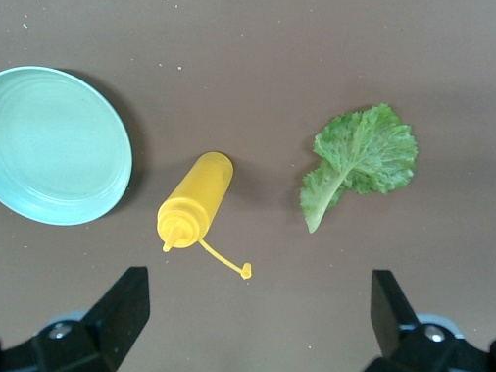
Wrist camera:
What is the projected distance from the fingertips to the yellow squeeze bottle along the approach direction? 16.2 cm.
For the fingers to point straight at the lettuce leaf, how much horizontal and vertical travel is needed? Right: 10.4 cm and up: 1.7 cm.
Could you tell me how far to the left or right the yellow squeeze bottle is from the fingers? Left: 7.6 cm.
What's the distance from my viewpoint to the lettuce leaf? 44.5 cm.
